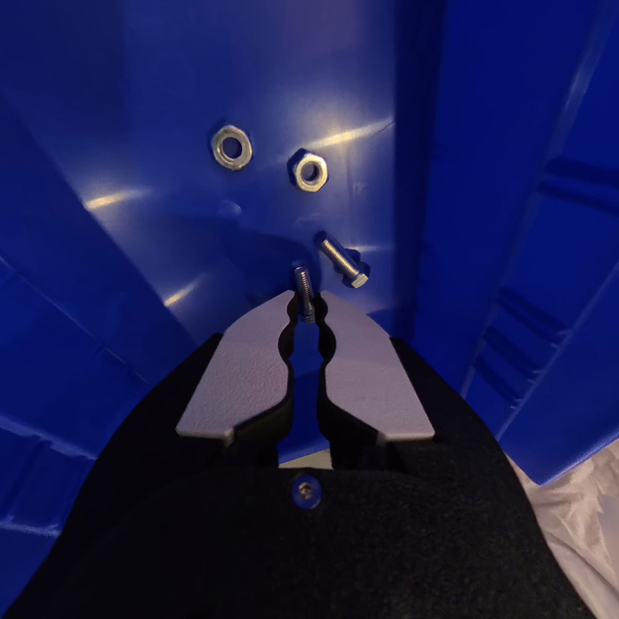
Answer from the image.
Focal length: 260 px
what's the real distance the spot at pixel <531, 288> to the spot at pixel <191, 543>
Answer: roughly 120 millimetres
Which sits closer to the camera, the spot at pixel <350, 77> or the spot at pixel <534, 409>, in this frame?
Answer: the spot at pixel <350, 77>
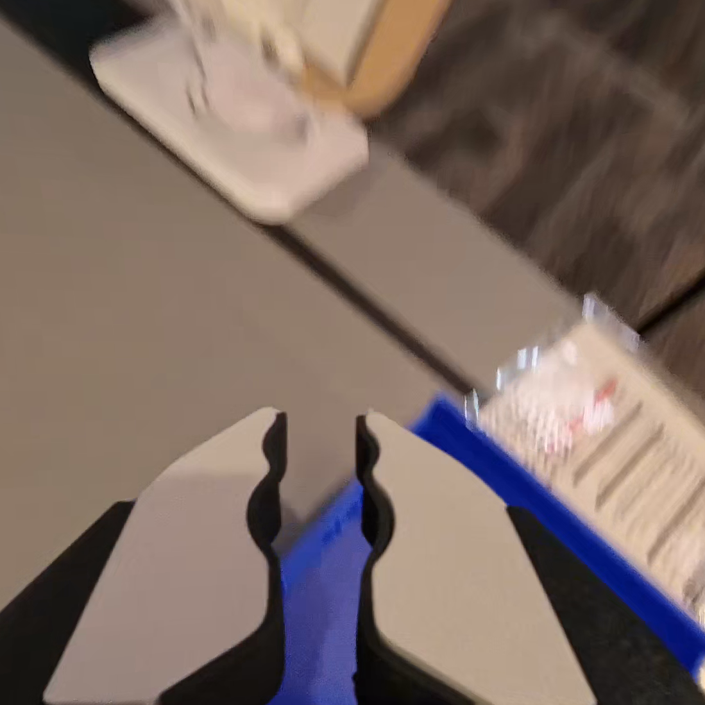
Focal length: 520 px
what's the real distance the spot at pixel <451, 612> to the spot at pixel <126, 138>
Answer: roughly 514 millimetres
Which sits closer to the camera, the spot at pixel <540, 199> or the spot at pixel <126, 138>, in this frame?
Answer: the spot at pixel <126, 138>
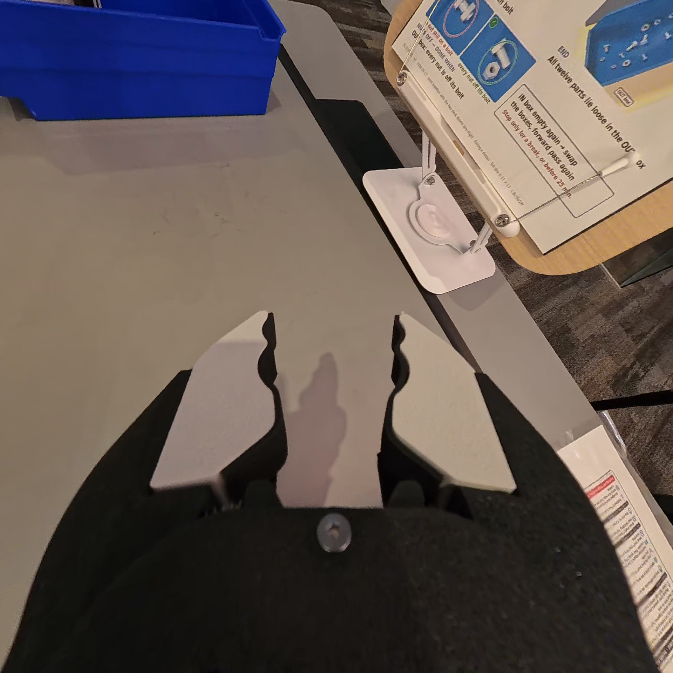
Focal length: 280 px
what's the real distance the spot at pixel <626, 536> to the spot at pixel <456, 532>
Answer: roughly 508 millimetres
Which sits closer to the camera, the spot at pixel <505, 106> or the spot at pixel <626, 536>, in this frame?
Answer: the spot at pixel <505, 106>
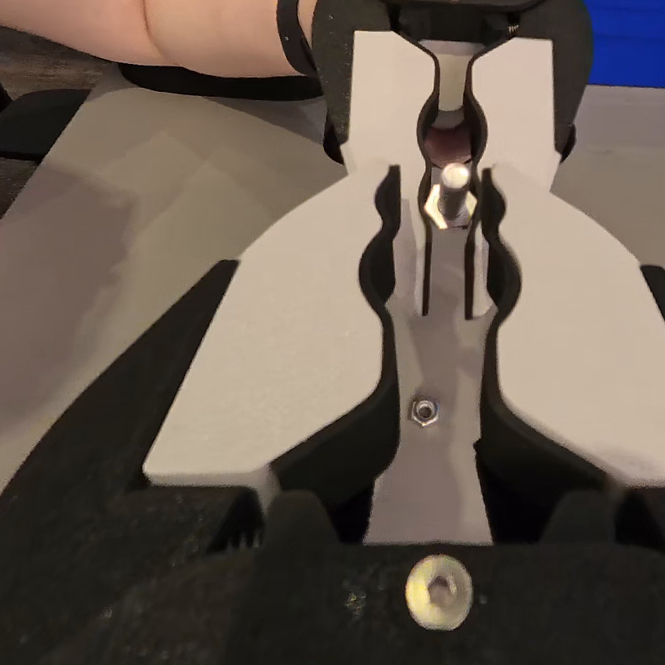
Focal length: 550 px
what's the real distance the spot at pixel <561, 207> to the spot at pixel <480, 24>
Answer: roughly 103 millimetres
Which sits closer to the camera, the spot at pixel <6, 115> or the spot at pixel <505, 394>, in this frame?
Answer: the spot at pixel <505, 394>
